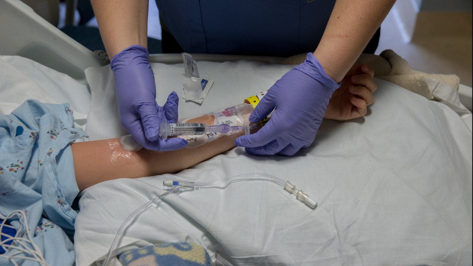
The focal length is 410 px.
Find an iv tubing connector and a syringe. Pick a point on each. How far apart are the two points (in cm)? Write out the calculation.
Iv tubing connector: pixel (300, 195), depth ≈ 61.7 cm
Syringe: pixel (194, 129), depth ≈ 65.6 cm
Difference across the image ≈ 19.3 cm
Depth difference = 65.6 - 61.7 = 3.9 cm
Total distance = √(difference across the image² + depth difference²) = √(19.3² + 3.9²) = 19.7 cm
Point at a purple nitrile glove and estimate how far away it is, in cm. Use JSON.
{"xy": [142, 100], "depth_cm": 65.1}
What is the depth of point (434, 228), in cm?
61.7
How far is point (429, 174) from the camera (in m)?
0.66
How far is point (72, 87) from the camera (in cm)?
82.0
